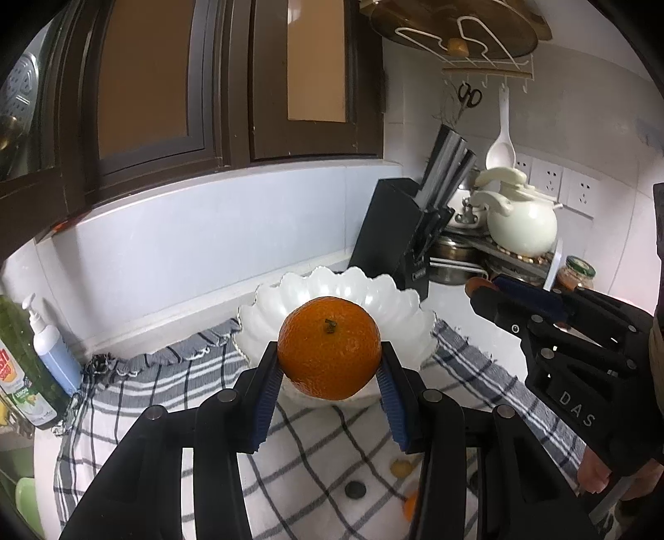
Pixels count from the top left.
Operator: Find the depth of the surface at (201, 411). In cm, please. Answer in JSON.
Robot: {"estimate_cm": 6.5}
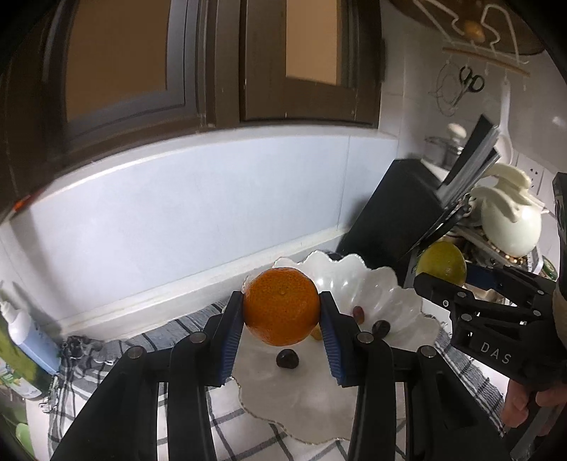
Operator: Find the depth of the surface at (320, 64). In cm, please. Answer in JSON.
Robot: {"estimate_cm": 31.6}
